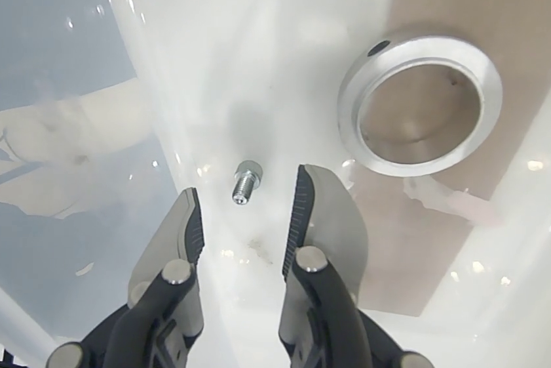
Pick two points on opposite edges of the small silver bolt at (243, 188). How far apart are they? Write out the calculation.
Physical span: about 2.2 cm
Opposite edges: (239, 204), (253, 160)
Span in pixels = sqrt((253 - 239)^2 + (204 - 160)^2) = 46 px
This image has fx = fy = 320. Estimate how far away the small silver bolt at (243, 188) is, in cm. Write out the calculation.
Distance from the camera = focal length * physical span / span in pixels = 320 * 2.2 / 46 = 15.3 cm
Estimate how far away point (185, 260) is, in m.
0.091
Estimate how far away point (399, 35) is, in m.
0.102
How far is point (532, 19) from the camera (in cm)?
9.2
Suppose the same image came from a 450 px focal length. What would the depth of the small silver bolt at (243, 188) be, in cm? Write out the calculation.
Distance from the camera = focal length * physical span / span in pixels = 450 * 2.2 / 46 = 21.5 cm
